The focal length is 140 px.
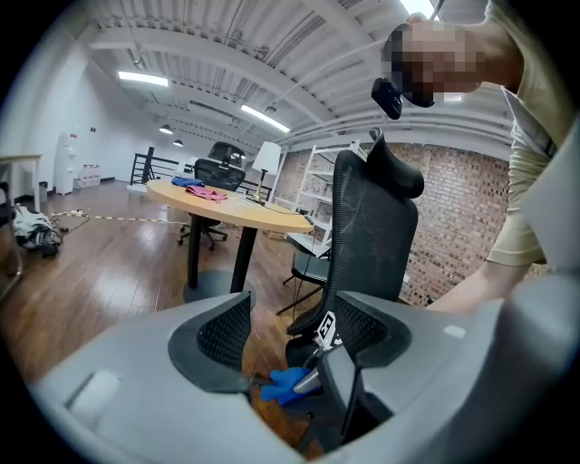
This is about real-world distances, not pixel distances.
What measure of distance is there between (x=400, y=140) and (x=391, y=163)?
229.0cm

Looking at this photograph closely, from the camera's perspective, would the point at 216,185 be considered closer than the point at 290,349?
No

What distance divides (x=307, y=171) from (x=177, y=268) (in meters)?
2.45

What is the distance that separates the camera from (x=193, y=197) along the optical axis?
0.43 metres

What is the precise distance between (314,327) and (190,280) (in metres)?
0.94

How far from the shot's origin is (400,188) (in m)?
0.41

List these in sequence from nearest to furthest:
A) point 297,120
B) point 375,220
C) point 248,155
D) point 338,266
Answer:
point 338,266
point 375,220
point 297,120
point 248,155

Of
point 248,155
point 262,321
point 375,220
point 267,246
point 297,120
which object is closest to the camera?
point 375,220

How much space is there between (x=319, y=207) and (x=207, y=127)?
473.8 cm

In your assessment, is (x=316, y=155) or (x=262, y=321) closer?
(x=262, y=321)

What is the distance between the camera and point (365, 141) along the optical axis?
2.15 m

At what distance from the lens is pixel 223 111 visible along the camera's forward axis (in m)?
2.78

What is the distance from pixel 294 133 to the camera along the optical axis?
323.5cm

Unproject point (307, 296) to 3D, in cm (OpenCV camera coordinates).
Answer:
(11.6, 48.6, 89.7)

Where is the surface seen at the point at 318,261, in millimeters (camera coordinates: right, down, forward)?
(233, 286, 1130)

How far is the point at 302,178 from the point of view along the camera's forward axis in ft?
11.83

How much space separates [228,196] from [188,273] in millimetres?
630

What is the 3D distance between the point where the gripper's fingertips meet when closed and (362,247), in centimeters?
31.3

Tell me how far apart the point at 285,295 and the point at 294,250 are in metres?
1.22

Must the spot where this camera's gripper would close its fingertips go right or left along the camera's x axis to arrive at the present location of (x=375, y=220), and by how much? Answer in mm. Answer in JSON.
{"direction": "right", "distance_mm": 248}

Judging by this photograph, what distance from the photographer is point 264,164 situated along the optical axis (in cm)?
73.1

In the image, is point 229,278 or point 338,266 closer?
point 338,266

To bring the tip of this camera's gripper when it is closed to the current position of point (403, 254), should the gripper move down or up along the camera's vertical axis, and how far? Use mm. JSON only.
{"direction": "down", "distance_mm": 53}

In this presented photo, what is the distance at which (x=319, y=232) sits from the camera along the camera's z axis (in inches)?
108.27

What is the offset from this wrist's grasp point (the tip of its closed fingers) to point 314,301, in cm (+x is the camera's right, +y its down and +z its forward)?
(20.6, 63.5, 106.8)

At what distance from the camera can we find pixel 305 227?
569 millimetres

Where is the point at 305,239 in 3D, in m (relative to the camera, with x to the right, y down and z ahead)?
(0.276, 0.221, 2.539)
